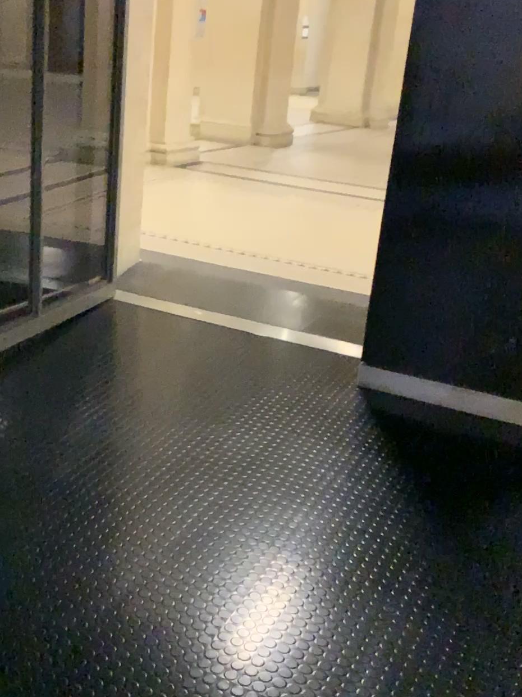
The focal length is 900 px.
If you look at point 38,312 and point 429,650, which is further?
point 38,312

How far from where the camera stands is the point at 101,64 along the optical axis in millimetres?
3902

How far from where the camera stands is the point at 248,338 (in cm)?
400

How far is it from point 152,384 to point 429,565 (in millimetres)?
1366

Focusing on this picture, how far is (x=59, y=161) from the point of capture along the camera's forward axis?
3.62 metres

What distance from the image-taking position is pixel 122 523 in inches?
102

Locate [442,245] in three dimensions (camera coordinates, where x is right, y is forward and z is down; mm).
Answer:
(671, 3345, -382)

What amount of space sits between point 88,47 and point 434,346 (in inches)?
76.0

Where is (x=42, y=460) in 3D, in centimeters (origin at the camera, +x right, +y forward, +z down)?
(-70, 286, 36)

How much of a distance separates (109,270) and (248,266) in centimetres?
91

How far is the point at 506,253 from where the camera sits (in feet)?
10.7

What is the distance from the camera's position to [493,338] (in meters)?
3.36

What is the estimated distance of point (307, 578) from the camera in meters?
2.43

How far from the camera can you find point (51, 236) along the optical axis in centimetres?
369

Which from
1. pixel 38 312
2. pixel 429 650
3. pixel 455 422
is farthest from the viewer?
pixel 38 312

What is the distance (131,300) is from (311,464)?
1.68 meters

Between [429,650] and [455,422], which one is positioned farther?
[455,422]

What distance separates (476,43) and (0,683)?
2.49m

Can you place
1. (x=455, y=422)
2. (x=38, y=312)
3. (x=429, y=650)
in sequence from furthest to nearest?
(x=38, y=312) → (x=455, y=422) → (x=429, y=650)

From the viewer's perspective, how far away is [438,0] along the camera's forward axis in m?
3.10

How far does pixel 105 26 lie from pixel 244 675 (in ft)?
9.44

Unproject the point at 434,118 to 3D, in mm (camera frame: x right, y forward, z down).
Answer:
(622, 3234, -826)
